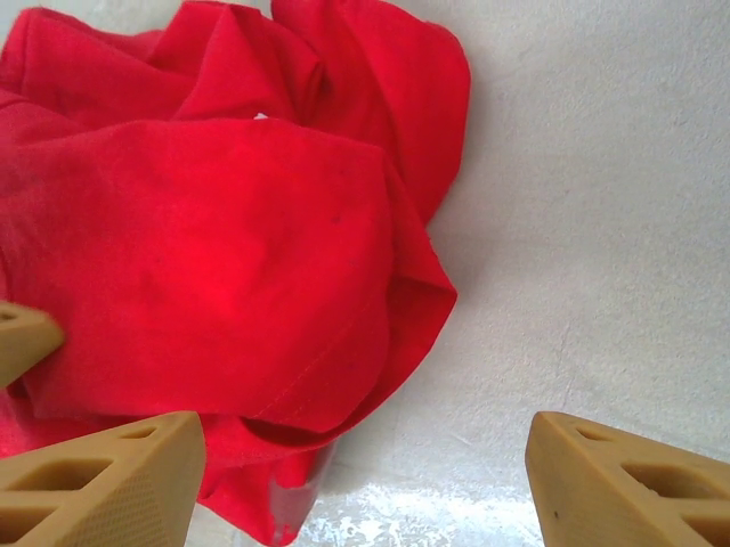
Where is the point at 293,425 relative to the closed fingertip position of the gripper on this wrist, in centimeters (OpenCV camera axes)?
(-2.0, 1.1, 3.5)

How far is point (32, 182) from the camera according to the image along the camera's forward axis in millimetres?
159

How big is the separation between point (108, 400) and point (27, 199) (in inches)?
3.10

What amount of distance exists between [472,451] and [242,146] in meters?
0.14

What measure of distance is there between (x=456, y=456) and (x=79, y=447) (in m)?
0.14

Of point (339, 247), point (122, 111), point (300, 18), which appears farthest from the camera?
point (122, 111)

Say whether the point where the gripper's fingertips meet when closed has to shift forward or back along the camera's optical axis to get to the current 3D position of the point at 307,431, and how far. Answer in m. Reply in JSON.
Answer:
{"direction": "forward", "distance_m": 0.039}

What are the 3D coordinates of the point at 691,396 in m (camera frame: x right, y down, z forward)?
(0.102, 0.039, 0.137)

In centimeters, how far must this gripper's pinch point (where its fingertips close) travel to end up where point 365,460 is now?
11.4

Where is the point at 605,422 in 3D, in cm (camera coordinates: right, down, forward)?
(8.1, 5.1, 14.9)

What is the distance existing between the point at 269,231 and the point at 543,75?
114 millimetres

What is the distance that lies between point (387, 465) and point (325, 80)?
0.16 m

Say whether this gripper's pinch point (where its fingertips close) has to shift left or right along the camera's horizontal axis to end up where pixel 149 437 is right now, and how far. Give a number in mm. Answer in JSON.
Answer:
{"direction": "left", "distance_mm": 38}

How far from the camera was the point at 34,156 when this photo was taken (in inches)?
6.14

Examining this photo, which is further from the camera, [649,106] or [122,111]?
[122,111]

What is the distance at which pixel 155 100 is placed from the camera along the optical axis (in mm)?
191

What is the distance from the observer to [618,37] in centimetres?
15.0

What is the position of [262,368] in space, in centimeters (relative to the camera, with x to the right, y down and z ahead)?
(-2.8, 2.8, 12.8)

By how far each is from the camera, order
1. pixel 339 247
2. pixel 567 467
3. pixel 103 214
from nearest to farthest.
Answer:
1. pixel 567 467
2. pixel 339 247
3. pixel 103 214

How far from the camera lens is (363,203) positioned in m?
0.13

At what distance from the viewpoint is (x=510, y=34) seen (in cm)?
16.8

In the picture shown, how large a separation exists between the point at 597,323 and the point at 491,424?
54 mm

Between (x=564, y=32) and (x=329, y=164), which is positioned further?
(x=564, y=32)

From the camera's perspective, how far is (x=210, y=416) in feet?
0.43

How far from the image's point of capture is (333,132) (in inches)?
6.71

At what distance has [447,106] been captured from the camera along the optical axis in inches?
6.38

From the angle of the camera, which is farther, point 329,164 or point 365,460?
point 365,460
